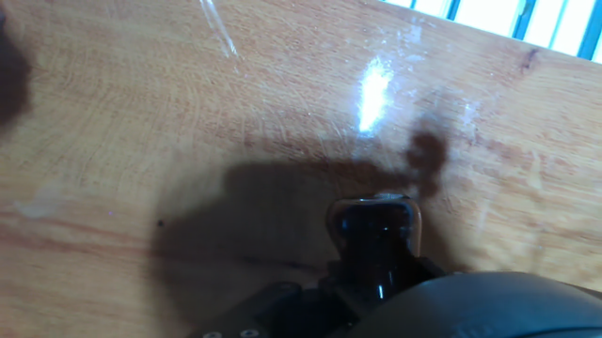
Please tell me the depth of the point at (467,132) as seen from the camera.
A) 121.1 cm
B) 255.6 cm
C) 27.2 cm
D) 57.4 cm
C) 27.2 cm
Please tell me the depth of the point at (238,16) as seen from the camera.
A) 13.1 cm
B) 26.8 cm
B) 26.8 cm
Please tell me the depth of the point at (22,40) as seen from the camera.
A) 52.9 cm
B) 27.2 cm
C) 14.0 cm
B) 27.2 cm
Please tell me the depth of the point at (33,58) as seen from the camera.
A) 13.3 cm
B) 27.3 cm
B) 27.3 cm
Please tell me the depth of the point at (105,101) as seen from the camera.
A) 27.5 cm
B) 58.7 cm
A) 27.5 cm
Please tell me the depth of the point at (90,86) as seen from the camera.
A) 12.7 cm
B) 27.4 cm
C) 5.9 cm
B) 27.4 cm
